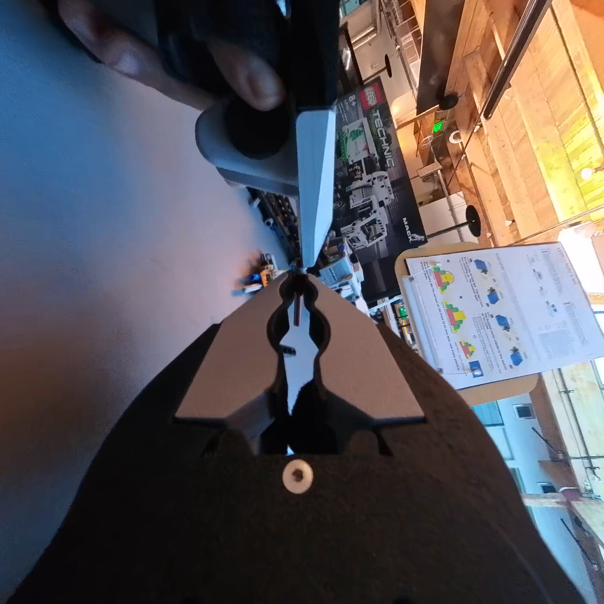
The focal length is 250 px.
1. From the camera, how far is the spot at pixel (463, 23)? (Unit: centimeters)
roughly 423.6 cm
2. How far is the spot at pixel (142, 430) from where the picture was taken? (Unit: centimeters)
roughly 6.1 cm
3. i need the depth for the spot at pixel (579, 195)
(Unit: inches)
roughly 137.5 in
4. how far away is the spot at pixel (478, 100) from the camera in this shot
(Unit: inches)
roughly 187.8 in
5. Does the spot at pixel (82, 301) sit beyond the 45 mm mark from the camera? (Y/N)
Y
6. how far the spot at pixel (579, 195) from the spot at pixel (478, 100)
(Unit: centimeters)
roughly 270.6 cm
